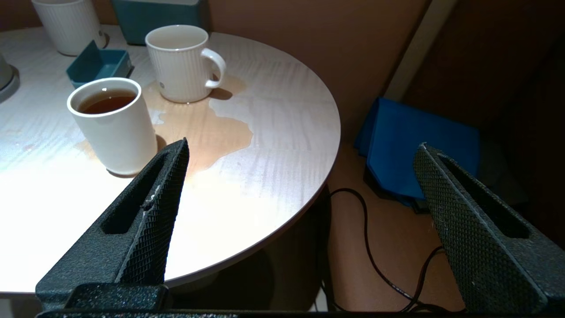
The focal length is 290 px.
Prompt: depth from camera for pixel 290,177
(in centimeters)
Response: 36.0

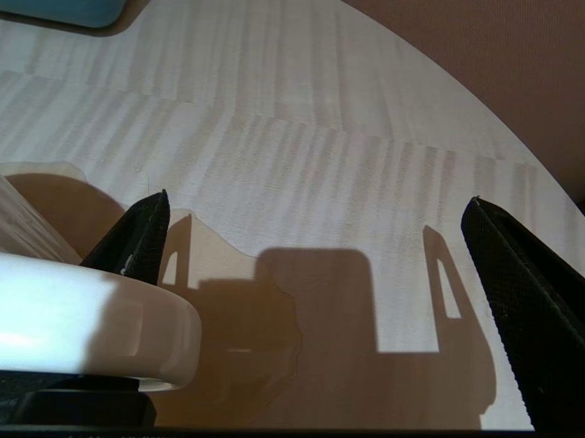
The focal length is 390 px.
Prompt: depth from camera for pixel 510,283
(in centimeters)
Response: 9.2

